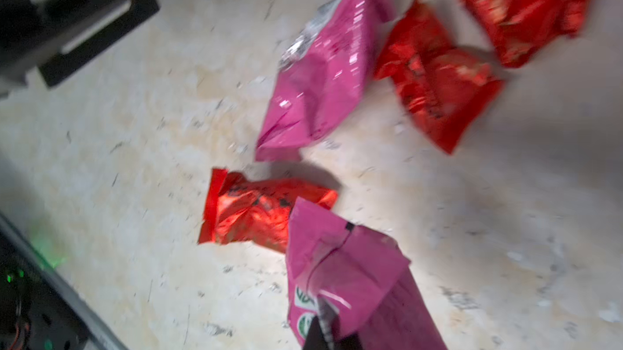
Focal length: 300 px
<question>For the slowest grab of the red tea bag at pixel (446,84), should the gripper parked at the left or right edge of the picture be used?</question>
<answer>left</answer>
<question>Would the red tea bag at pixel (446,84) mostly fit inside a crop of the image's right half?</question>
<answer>yes</answer>
